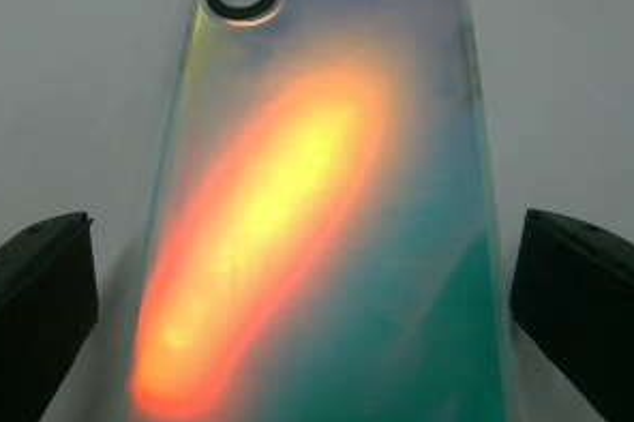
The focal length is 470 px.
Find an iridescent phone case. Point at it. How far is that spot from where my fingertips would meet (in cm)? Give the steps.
Where the fingertips would meet: pixel (292, 234), depth ≈ 11.4 cm
Iridescent phone case: pixel (318, 348), depth ≈ 8.3 cm
Ahead = object depth − fingertip depth = 8.3 − 11.4 = -3.1 cm
Right of the fingertips ≈ 0.2 cm
Down from the fingertips ≈ 1.9 cm
Total distance = √(ahead² + right² + down²) = √((-3.1)² + 0.2² + 1.9²) = 3.6 cm
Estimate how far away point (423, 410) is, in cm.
7.9
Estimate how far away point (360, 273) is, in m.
0.102
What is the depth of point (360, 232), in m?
0.106
